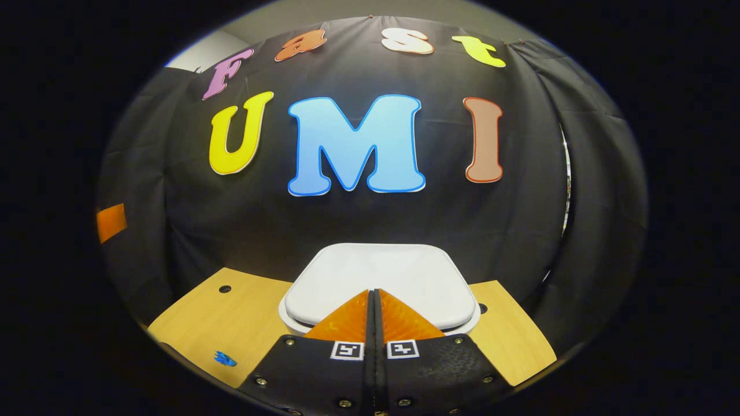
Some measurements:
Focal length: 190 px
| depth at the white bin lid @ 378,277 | 19.9 cm. |
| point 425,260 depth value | 23.5 cm. |
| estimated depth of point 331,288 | 17.5 cm. |
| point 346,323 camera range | 9.3 cm. |
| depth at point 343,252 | 26.6 cm. |
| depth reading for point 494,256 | 49.4 cm. |
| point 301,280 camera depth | 18.5 cm. |
